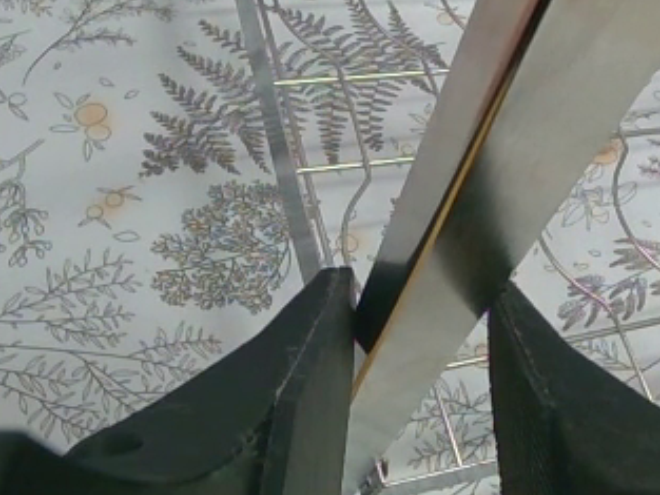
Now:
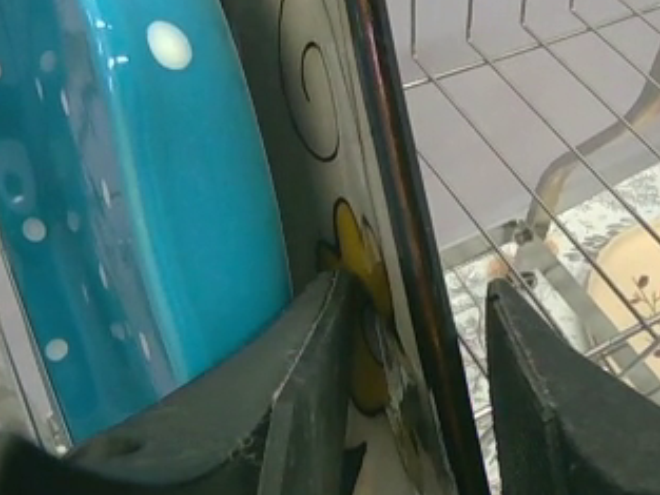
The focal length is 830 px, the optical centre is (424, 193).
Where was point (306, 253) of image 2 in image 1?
moved
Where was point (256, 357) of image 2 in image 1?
on the gripper
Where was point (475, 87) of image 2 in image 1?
out of view
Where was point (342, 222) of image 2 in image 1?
moved
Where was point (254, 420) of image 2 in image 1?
on the gripper
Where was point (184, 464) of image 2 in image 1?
on the gripper
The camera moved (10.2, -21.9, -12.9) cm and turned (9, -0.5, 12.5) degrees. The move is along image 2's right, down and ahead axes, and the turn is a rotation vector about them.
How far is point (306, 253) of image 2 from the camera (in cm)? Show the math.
Same point in image 1: it moved, so can't triangulate
Depth by eye ≈ 15.5 cm
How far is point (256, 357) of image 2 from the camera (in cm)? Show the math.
Same point in image 1: it moves with the camera, so can't triangulate
Depth by eye ≈ 10.2 cm
